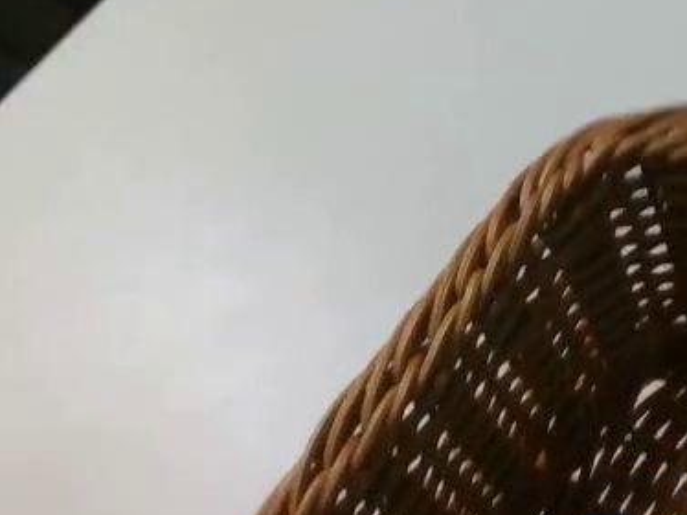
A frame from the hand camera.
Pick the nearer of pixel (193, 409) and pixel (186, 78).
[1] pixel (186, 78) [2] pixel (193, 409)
2
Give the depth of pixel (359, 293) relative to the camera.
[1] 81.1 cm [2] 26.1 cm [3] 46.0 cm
3
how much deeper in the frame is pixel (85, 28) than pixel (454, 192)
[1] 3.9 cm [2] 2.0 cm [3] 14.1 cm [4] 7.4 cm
3
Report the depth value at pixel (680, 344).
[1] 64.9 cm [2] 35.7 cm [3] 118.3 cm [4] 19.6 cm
2
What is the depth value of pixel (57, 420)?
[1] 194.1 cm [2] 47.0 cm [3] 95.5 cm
2
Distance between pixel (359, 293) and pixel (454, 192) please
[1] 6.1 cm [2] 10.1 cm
1
